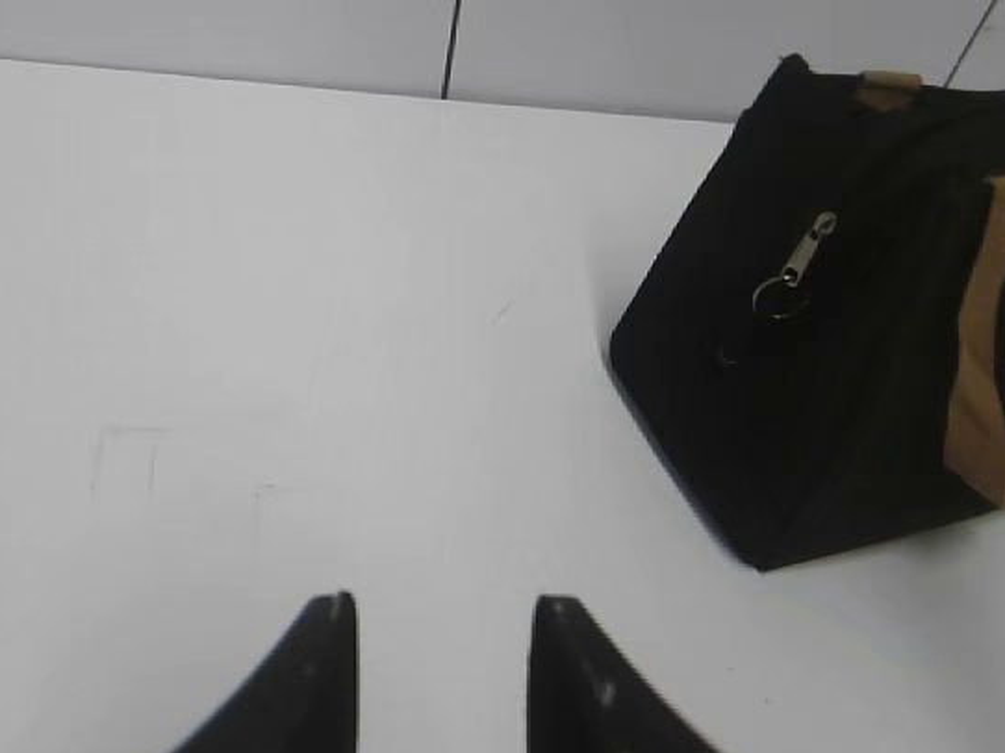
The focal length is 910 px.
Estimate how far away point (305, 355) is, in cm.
44.5
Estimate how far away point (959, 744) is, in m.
0.350
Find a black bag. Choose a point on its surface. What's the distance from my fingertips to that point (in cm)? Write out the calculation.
Where the fingertips would meet: pixel (448, 665), depth ≈ 12.0 cm
Black bag: pixel (816, 342), depth ≈ 33.0 cm
Forward = object depth − fingertip depth = 33.0 − 12.0 = 21.0 cm
Right of the fingertips ≈ 13.7 cm
Down from the fingertips ≈ -6.0 cm
Straight-line distance = √(forward² + right² + down²) = √(21.0² + 13.7² + (-6.0)²) = 25.8 cm
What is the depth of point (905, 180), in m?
0.291
